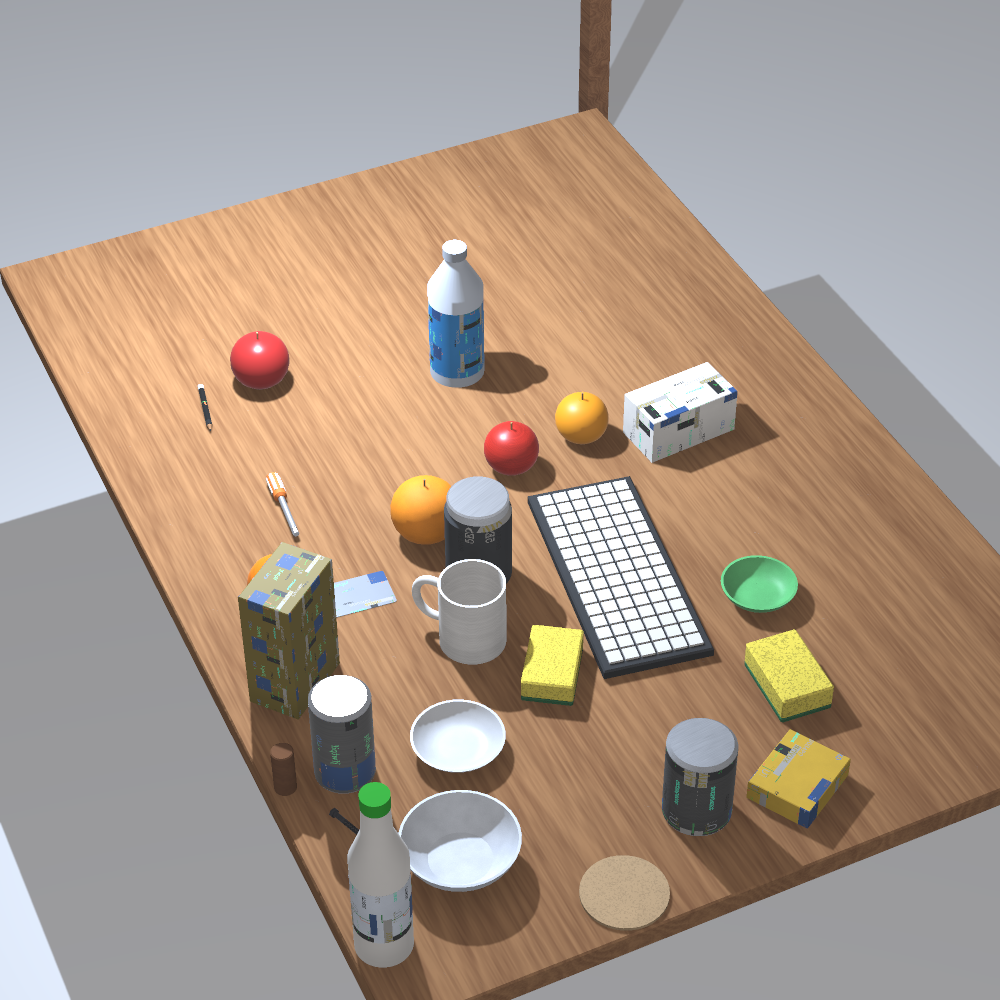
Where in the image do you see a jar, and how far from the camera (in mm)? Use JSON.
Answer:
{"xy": [479, 523], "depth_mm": 2587}

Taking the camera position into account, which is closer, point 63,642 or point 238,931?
point 238,931

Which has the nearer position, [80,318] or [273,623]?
[273,623]

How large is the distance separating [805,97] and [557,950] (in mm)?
2795

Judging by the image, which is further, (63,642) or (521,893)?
(63,642)

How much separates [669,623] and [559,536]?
18.8 cm

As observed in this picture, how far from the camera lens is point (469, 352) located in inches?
114.40

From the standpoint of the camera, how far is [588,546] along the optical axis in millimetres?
2701

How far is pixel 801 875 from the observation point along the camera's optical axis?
238.5 cm

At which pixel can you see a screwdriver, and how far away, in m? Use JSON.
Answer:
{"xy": [281, 497], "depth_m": 2.772}

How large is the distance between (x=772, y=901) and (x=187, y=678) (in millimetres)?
964

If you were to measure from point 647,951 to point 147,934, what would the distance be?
69.4cm

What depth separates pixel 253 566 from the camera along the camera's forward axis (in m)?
2.626

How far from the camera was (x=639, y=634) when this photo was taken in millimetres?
2597

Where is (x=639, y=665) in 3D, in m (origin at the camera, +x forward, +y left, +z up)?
(2.569, -0.156, -0.185)

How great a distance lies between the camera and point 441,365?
292.2 cm

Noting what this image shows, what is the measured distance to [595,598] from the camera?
2639mm

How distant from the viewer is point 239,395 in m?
2.930

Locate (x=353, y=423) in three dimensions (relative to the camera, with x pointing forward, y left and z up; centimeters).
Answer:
(289.0, 18.4, 9.6)
